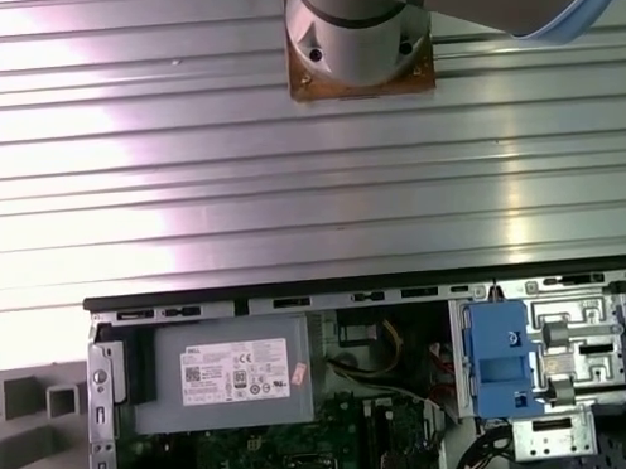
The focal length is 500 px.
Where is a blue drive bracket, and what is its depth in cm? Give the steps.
Position in the image: (499, 346)
Opposite edges: (494, 303), (509, 418)
Size in pixels = sqrt((509 - 494)^2 + (418 - 303)^2) = 116 px
Actual size: about 8.2 cm
Distance = focal length * actual size / size in pixels = 500 * 8.2 / 116 = 35.3 cm
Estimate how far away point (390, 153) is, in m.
0.546
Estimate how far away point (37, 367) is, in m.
0.514
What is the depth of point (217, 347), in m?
0.365
